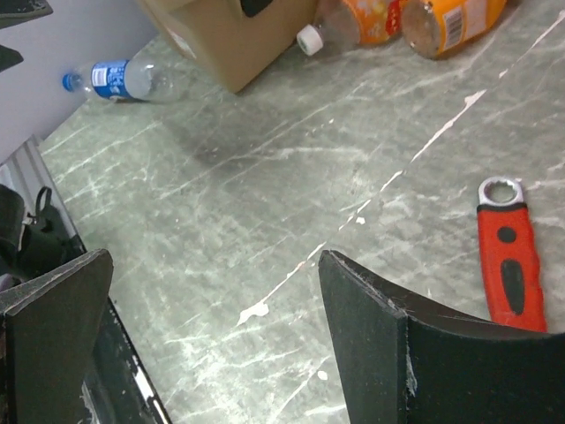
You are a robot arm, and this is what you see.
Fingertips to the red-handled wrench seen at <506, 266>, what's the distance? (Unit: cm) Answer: 24.9
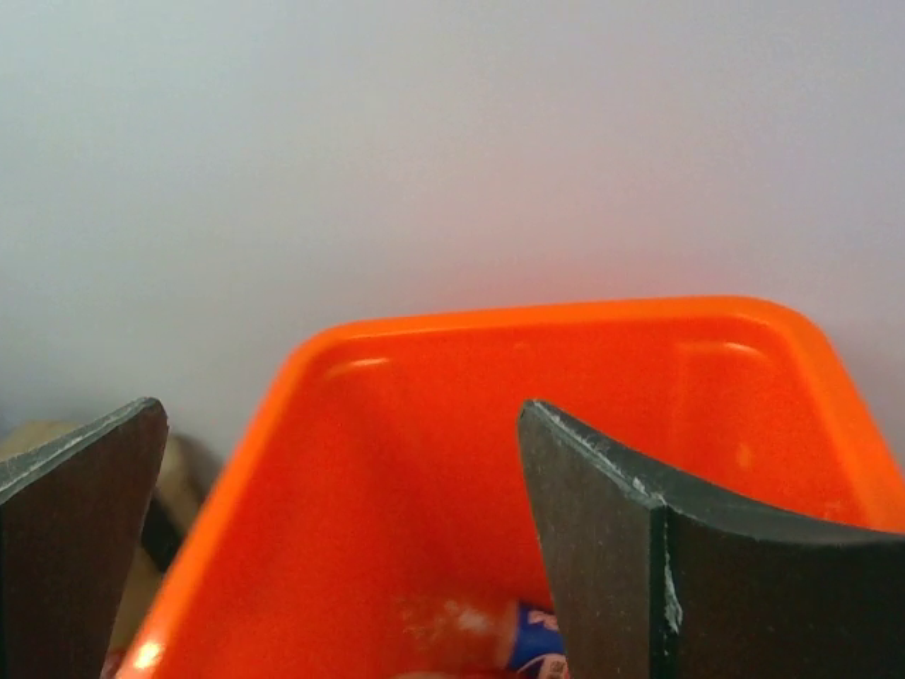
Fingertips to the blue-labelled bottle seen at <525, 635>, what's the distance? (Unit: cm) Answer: 39.5
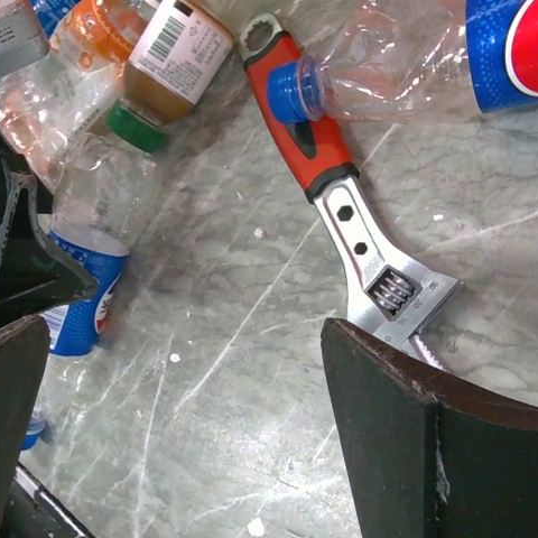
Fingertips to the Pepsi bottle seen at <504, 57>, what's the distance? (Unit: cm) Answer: 15.1
